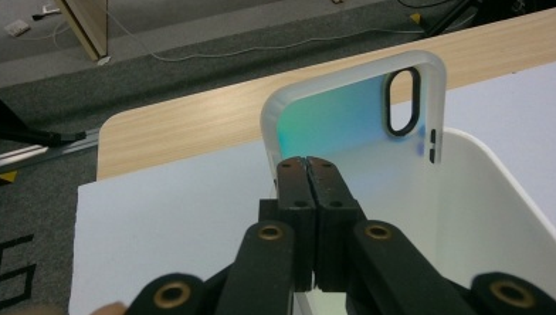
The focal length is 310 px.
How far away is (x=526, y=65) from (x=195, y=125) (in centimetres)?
35.5

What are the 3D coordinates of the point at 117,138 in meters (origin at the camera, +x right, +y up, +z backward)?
(-0.158, 0.019, -0.301)

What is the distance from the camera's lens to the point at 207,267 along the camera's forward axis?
0.671 ft

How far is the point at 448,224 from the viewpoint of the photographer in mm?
160

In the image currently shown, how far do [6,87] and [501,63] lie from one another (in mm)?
1793

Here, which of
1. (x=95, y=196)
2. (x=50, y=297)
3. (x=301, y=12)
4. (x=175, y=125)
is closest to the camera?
(x=95, y=196)

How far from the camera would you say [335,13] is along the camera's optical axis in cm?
154.3

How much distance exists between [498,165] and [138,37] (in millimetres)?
1719

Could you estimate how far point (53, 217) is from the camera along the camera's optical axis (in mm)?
976

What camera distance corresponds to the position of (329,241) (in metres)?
0.078

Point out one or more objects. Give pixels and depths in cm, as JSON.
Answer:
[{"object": "phone case", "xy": [355, 119], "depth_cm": 12.5}, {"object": "white plastic bin", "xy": [504, 226], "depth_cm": 12.7}]

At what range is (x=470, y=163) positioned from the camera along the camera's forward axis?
137 mm

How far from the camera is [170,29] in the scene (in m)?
1.552

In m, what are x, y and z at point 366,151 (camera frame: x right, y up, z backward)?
(0.039, 0.003, -0.135)

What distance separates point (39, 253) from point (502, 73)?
1185 millimetres

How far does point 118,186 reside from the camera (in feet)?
0.803

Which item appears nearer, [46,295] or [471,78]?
[471,78]

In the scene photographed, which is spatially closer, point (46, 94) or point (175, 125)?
point (175, 125)
